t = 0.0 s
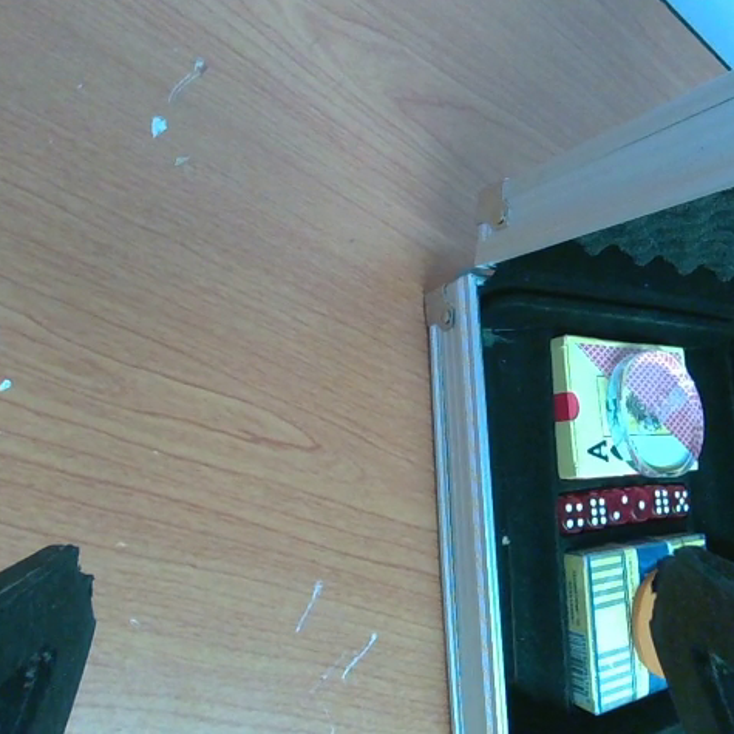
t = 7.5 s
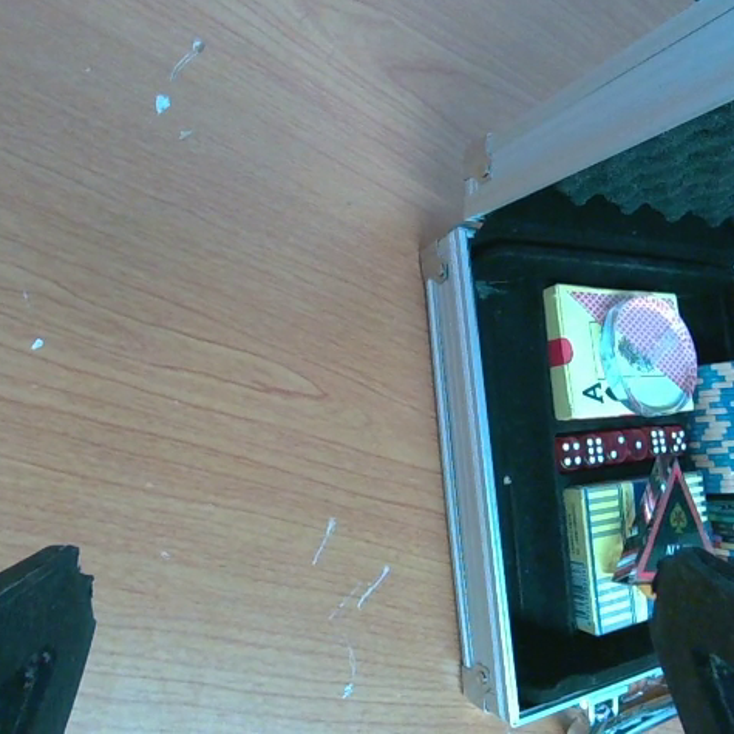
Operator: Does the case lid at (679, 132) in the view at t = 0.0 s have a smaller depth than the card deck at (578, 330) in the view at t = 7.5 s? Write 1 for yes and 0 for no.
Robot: 1
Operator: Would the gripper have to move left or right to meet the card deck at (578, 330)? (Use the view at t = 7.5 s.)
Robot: right
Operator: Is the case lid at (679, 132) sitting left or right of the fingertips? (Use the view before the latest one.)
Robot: right
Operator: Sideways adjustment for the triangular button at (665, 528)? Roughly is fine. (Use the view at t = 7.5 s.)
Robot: 14 cm to the right
